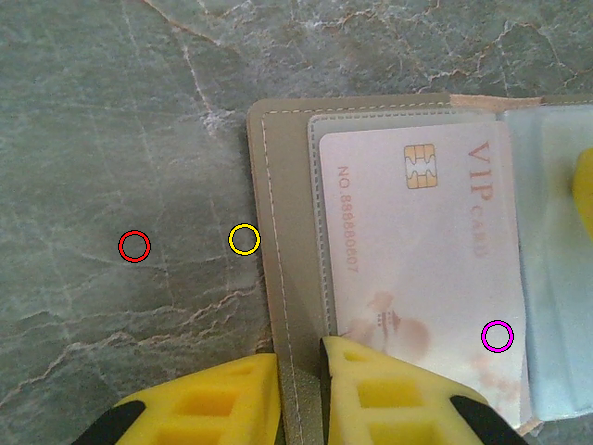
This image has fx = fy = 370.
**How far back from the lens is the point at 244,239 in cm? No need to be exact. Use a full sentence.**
From the lens, the point at 244,239 is about 9 cm away.

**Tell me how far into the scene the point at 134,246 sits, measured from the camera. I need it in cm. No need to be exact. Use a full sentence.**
From the lens, the point at 134,246 is about 9 cm away.

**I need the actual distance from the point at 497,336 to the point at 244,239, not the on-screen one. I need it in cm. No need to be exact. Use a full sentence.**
The point at 244,239 lies at a distance from the point at 497,336 of about 8 cm.

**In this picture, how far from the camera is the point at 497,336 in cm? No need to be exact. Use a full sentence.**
From where the picture was taken, the point at 497,336 is about 11 cm away.

